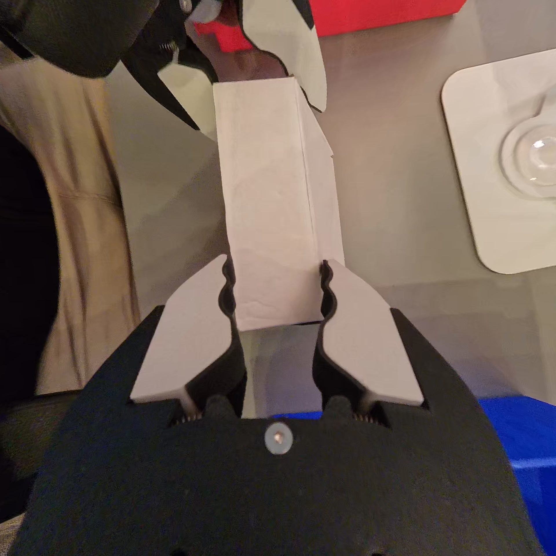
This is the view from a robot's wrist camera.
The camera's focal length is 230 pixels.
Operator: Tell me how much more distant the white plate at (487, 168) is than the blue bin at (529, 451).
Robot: roughly 3.7 inches
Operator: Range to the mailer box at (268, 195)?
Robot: roughly 5.4 inches
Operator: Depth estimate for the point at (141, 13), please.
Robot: roughly 2.4 inches
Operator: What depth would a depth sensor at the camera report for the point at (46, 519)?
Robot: roughly 1.6 inches
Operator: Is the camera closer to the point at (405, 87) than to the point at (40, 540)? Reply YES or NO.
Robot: NO
